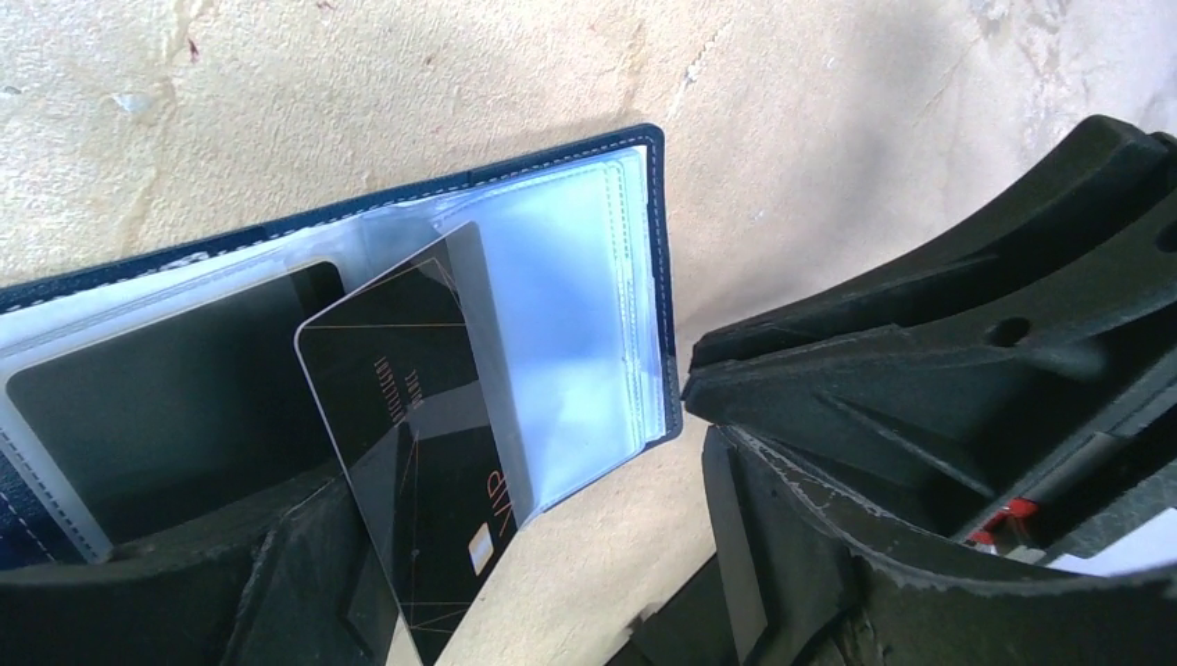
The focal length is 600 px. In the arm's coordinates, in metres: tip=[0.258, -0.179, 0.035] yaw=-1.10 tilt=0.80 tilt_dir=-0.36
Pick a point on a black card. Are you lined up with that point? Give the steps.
Black card: at (386, 353)
Going straight down, the gripper lands at: (530, 409)
Offset right in the picture: about -0.042 m
Offset up in the picture: about 0.032 m
Picture right, in the arm's axes = (cos(yaw), sin(yaw)) = (cos(-1.10), sin(-1.10)) = (0.454, -0.891)
Picture up, in the arm's axes = (-sin(yaw), cos(yaw)) = (0.891, 0.454)
Move = offset right * picture right + offset up * picture up = -0.042 * (0.454, -0.891) + 0.032 * (0.891, 0.454) = (0.009, 0.052) m
Goal = tip + move = (0.258, -0.179) + (0.009, 0.052) = (0.267, -0.127) m
Length of the move = sqrt(0.009^2 + 0.052^2) = 0.053 m
Lined up (within 0.02 m)? 0.053 >= 0.02, so no
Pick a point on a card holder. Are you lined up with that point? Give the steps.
Card holder: at (565, 207)
Going straight down, the gripper lands at: (530, 409)
Offset right in the picture: about 0.014 m
Offset up in the picture: about 0.052 m
Picture right, in the arm's axes = (cos(yaw), sin(yaw)) = (cos(-1.10), sin(-1.10)) = (0.454, -0.891)
Picture up, in the arm's axes = (-sin(yaw), cos(yaw)) = (0.891, 0.454)
Move = offset right * picture right + offset up * picture up = 0.014 * (0.454, -0.891) + 0.052 * (0.891, 0.454) = (0.053, 0.011) m
Goal = tip + move = (0.258, -0.179) + (0.053, 0.011) = (0.311, -0.168) m
Length of the move = sqrt(0.053^2 + 0.011^2) = 0.054 m
Lined up (within 0.02 m)? 0.054 >= 0.02, so no
